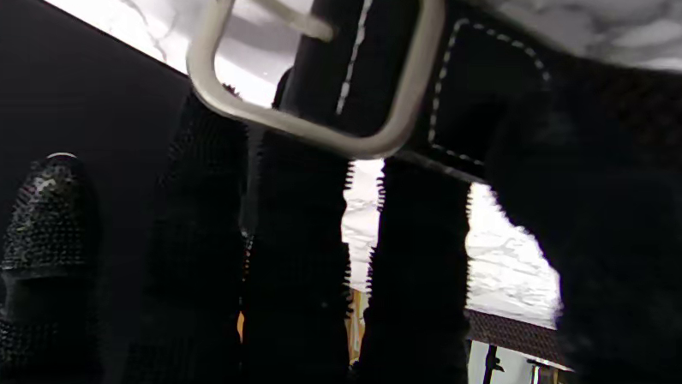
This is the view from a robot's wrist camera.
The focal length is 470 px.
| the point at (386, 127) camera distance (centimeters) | 9.0 |
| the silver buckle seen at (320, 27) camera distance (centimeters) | 8.6 |
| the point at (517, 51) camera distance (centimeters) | 9.9 |
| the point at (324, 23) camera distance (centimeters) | 8.7 |
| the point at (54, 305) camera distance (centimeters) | 8.5 |
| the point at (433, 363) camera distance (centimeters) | 10.4 |
